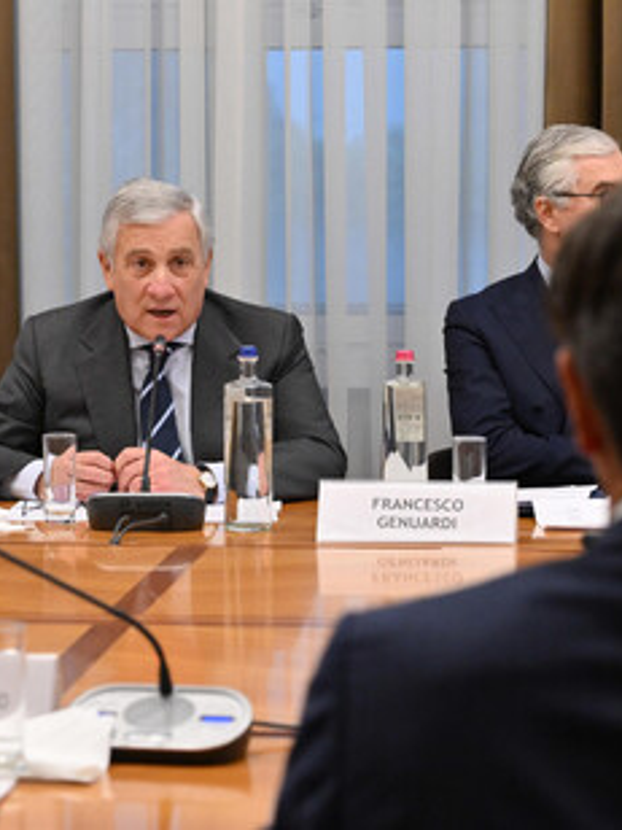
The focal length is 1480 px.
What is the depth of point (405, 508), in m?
2.69
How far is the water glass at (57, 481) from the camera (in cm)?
303.3
